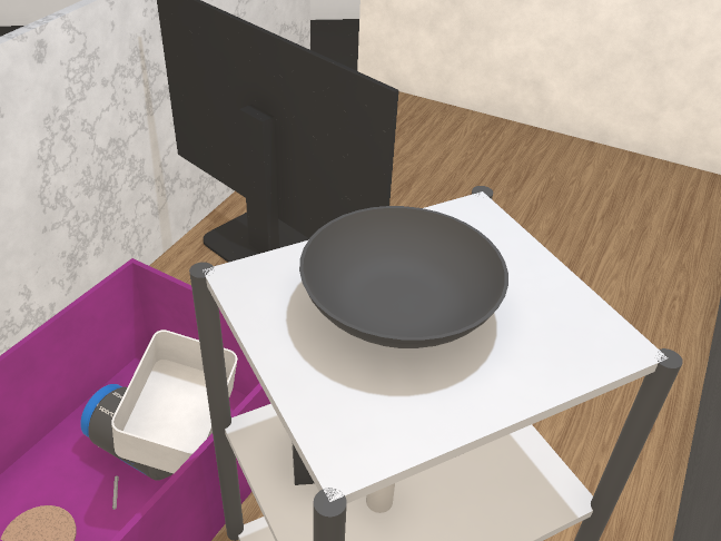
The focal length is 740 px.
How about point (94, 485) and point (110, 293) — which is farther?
point (110, 293)

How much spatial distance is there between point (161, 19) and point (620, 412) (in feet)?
3.199

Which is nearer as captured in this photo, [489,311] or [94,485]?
[489,311]

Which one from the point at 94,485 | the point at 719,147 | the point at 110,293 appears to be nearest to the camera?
the point at 94,485

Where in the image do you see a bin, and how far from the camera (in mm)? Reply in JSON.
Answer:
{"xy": [166, 403], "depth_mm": 949}

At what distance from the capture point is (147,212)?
152.3cm

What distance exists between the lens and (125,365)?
3.680ft

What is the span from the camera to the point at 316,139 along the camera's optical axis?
1121 mm

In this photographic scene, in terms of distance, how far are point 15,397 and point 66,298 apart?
0.463 metres

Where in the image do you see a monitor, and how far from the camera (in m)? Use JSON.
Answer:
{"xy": [273, 125], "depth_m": 1.174}

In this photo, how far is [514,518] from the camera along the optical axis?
2.323 feet

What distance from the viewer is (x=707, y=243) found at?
1.429m

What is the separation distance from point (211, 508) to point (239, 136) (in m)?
0.638

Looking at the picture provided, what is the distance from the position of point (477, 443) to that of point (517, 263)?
206 mm

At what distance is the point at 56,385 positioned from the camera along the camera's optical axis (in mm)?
1002

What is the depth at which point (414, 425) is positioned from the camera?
20.74 inches

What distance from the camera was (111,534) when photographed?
90.9cm

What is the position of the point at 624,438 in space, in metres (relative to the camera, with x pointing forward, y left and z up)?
(0.646, -0.230, -0.145)

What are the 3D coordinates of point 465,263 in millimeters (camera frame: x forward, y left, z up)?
(639, -90, 6)

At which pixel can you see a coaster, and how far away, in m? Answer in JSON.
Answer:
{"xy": [42, 534], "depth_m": 0.901}

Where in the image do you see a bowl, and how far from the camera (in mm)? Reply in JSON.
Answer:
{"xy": [403, 276], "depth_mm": 646}
